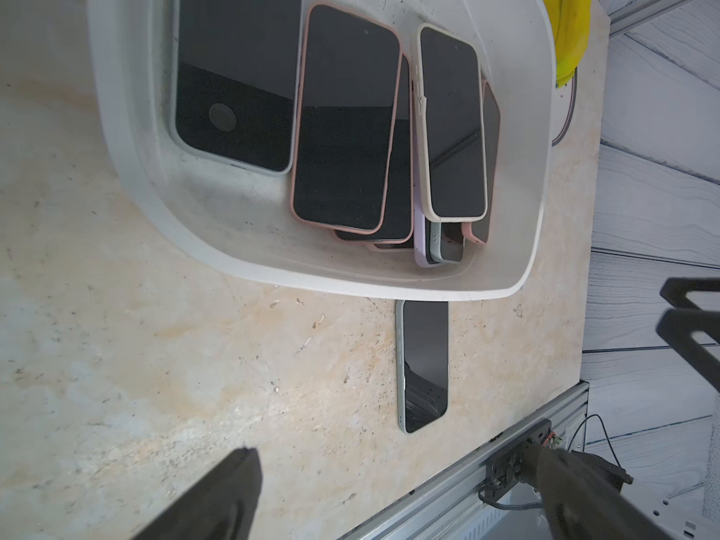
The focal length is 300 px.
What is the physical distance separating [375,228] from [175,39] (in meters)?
0.162

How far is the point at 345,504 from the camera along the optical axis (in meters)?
0.287

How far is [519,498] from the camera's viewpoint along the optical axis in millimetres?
446

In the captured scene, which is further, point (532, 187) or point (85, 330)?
point (532, 187)

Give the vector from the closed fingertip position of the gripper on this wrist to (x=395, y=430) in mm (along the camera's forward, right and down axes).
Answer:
(227, 31, 109)

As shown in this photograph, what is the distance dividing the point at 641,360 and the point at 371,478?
0.620 m

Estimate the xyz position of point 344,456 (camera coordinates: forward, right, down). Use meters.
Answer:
(0.284, -0.013, 0.167)

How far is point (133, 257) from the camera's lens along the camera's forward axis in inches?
7.70

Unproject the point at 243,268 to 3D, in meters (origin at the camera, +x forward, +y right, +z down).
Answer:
(0.154, -0.056, 0.000)

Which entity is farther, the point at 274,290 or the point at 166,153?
the point at 274,290

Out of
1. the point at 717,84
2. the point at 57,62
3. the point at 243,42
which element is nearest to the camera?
the point at 57,62

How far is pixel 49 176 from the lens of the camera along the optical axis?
6.94 inches

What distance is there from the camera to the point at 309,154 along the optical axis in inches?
9.20

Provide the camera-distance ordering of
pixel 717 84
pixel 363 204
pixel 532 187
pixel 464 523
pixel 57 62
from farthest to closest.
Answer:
pixel 717 84 → pixel 464 523 → pixel 532 187 → pixel 363 204 → pixel 57 62

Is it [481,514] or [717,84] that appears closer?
[481,514]

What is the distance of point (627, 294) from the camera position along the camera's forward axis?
57.3 centimetres

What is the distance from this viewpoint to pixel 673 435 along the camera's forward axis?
521 millimetres

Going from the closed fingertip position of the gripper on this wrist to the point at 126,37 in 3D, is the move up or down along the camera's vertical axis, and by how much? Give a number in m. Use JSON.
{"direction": "up", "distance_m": 0.138}

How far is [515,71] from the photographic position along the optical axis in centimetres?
33.1

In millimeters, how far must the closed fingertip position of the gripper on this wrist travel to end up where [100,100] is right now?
156

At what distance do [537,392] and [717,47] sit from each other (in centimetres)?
64.8

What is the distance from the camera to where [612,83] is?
0.593 m

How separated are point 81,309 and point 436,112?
0.276 meters

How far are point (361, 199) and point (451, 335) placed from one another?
20.4cm

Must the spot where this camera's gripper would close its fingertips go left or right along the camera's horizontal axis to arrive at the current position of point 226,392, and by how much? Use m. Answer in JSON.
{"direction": "left", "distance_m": 0.105}

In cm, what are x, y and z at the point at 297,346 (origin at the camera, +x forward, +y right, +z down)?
(25.4, -5.0, 6.0)

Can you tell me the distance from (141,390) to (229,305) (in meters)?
0.069
